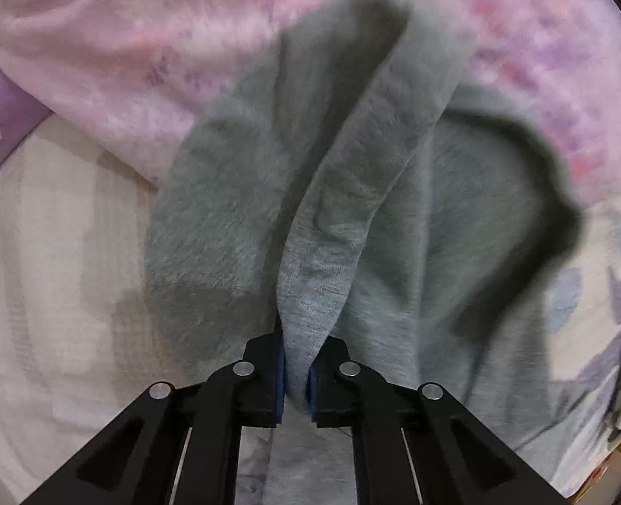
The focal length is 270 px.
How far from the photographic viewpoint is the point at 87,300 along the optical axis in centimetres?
12.8

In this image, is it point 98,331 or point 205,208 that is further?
point 98,331

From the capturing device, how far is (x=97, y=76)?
8.5cm

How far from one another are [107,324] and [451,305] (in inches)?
7.74

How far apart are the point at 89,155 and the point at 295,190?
151 mm

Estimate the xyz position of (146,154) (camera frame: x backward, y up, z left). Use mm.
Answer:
(-112, 50, 83)

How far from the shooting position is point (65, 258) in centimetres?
12.6

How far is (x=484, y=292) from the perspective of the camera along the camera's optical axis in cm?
11.6

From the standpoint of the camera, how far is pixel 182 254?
0.349 ft

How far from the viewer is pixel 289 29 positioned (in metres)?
0.09

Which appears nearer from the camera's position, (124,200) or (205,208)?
(205,208)

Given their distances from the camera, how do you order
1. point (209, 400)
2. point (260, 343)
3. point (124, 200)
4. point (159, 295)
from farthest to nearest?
point (124, 200), point (159, 295), point (260, 343), point (209, 400)

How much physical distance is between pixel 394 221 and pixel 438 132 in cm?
5.0

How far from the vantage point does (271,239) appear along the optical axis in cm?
10.7

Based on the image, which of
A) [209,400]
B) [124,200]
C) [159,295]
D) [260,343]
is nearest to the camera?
[209,400]

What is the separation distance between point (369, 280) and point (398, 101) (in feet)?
0.23

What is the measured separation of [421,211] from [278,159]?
0.06 m

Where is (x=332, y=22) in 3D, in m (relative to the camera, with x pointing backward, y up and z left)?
(-0.087, 0.101, -0.012)

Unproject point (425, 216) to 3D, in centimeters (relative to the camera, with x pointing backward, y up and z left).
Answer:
(-10.5, 1.5, -4.8)

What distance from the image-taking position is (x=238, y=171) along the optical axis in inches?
4.04

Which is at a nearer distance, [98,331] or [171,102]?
[171,102]

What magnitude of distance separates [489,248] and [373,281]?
0.07m

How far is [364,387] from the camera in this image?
0.222 feet
